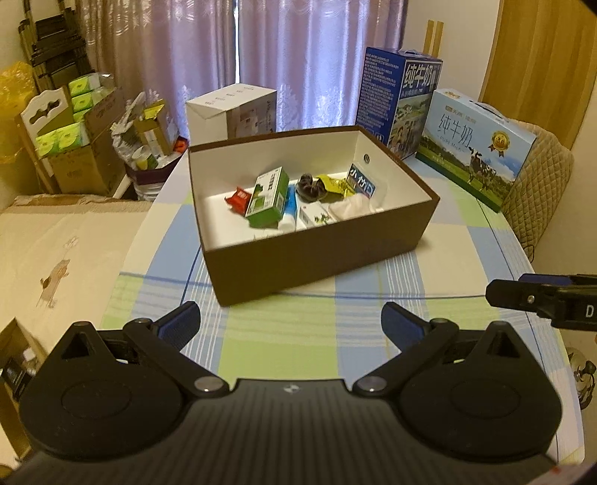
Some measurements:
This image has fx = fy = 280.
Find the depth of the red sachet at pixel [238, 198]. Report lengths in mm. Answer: The depth is 498 millimetres.
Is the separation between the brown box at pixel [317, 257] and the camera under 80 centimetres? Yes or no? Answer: Yes.
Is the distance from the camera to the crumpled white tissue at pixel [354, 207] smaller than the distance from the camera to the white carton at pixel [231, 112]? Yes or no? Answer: Yes.
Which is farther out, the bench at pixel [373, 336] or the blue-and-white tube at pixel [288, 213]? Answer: the blue-and-white tube
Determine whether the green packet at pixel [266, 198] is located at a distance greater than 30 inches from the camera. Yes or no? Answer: No.
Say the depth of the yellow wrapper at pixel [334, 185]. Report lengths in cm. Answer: It's roughly 52.8 centimetres from the lens.
